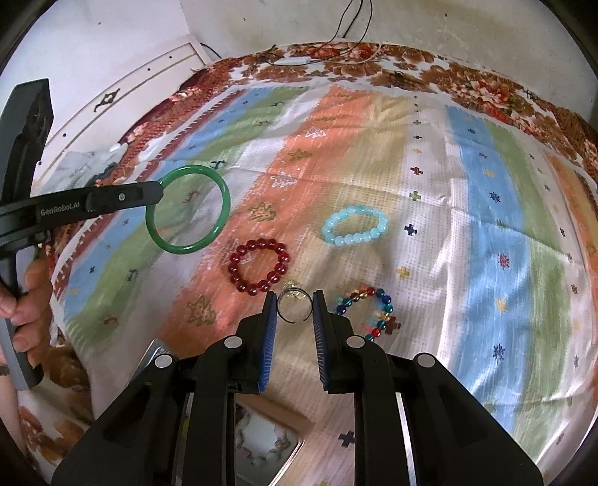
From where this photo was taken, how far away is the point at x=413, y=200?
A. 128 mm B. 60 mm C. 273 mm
C
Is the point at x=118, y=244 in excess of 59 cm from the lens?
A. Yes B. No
B
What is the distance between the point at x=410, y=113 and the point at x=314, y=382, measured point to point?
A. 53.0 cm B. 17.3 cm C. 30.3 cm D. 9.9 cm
A
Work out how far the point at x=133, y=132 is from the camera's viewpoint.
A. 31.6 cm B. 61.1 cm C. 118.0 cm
B
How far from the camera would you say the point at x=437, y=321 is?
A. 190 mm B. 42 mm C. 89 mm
A
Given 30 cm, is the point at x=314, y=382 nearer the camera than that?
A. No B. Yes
B
